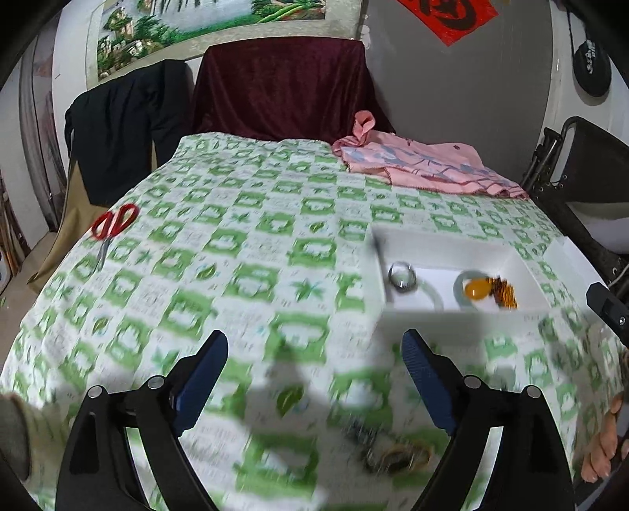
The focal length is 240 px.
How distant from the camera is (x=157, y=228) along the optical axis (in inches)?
10.20

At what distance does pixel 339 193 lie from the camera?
1.110 ft

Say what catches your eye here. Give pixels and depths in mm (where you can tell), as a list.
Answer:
- amber pendant (477, 291): 205 mm
- silver ring (402, 277)
- white box (451, 251): 220 mm
- folded pink cloth (424, 169)

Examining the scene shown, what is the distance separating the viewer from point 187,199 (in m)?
0.316

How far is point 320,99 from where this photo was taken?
0.466m

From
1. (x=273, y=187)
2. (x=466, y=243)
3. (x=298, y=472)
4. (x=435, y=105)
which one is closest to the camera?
(x=298, y=472)

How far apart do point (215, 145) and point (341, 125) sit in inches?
11.91

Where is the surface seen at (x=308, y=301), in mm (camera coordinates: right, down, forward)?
(-6, 28, 196)

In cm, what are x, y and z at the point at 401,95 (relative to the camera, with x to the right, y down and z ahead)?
(27.1, -54.6, 59.1)

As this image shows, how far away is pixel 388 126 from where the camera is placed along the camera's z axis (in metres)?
0.657

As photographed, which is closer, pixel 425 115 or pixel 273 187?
pixel 273 187

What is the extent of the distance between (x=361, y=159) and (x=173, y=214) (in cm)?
33.6

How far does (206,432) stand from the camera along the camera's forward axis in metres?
0.113

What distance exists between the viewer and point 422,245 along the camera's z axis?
0.716 feet

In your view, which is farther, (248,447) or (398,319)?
(398,319)

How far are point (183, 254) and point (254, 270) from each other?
0.277 ft

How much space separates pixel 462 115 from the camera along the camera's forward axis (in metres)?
0.587

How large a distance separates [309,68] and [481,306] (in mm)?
573
